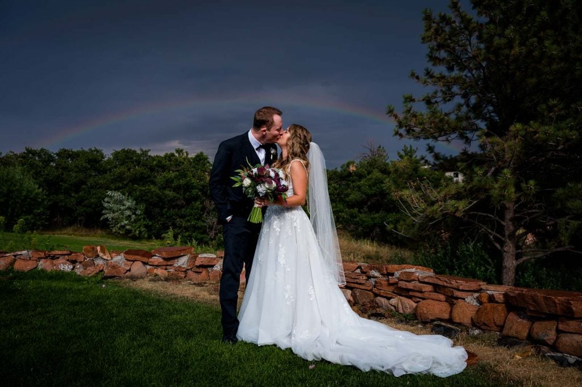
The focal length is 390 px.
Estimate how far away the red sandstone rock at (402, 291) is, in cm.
607.0
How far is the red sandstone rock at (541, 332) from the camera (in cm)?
431.4
